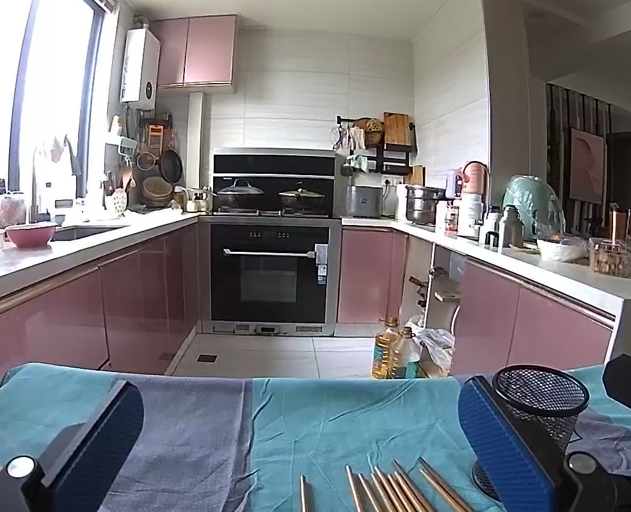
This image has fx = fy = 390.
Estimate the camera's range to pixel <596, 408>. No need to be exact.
roughly 0.4 metres
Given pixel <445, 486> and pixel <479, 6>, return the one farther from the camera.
pixel <479, 6>
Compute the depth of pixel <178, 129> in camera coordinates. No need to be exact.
roughly 2.7 metres
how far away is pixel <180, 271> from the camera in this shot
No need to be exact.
roughly 2.0 metres
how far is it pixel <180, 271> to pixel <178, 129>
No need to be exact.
roughly 1.3 metres
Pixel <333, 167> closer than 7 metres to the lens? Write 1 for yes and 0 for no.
1
